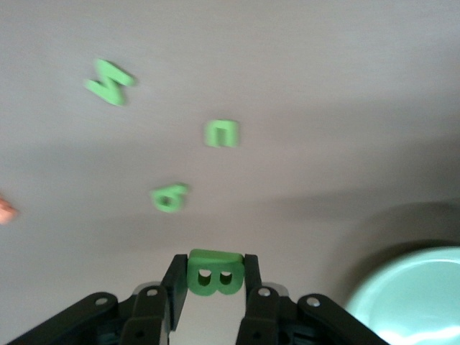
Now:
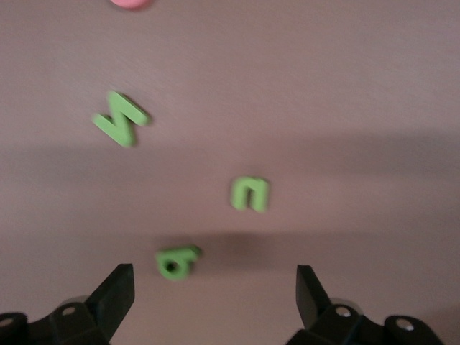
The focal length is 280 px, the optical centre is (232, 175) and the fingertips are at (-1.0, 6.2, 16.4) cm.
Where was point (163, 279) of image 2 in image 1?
[160, 213]
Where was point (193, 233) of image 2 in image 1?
[179, 172]
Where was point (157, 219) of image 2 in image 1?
[148, 164]
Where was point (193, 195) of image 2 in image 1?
[176, 140]
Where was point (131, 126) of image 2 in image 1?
[119, 88]
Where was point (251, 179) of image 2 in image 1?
[221, 121]
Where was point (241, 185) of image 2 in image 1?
[213, 127]
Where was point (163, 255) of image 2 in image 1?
[157, 193]
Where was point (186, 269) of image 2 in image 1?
[178, 202]
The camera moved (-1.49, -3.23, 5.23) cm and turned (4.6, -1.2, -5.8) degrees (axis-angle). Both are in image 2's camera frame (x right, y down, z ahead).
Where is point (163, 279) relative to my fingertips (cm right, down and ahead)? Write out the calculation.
Same point in image 1: (160, 213)
Lens distortion: small
Without the rotation = (160, 213) rotated by (-4.6, 1.2, 5.8) degrees = (161, 229)
Disparity in y = 229 − 279 = -50 px
Pixels from centre = 229 − 175 = 54 px
Depth = (focal length × move down − pixels from centre × move ahead) ÷ disparity = (280 × (-3.23) − 54 × 5.23) ÷ (-50) = (-904.4 − 282.42) ÷ (-50) = -1186.82 ÷ (-50) = 23.7 cm
Right of the camera ≈ -5.9 cm
Down from the camera ≈ 9.0 cm
From the fingertips = (right, down, depth) − fingertips = (-5.9, 9.0, 23.7) − (-1.0, 6.2, 16.4) = (-4.9, 2.8, 7.3) cm
Between the fingers? no
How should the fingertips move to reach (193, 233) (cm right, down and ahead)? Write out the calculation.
Same point in image 1: (179, 172)
Lens distortion: small
Without the rotation = (179, 172) rotated by (-4.6, 1.2, 5.8) degrees = (184, 189)
Disparity in y = 189 − 233 = -44 px
Pixels from centre = 189 − 175 = 14 px
Depth = (focal length × move down − pixels from centre × move ahead) ÷ disparity = (280 × (-3.23) − 14 × 5.23) ÷ (-44) = (-904.4 − 73.22) ÷ (-44) = -977.62 ÷ (-44) = 22.2 cm
Right of the camera = (x − centre x) × depth ÷ focal length = (193 − 232) × 22.2 ÷ 280 = -3.1 cm
Down from the camera = (y − centre y) × depth ÷ focal length = (233 − 175) × 22.2 ÷ 280 = 4.6 cm
From the fingertips = (right, down, depth) − fingertips = (-3.1, 4.6, 22.2) − (-1.0, 6.2, 16.4) = (-2.1, -1.6, 5.8) cm
Between the fingers? no
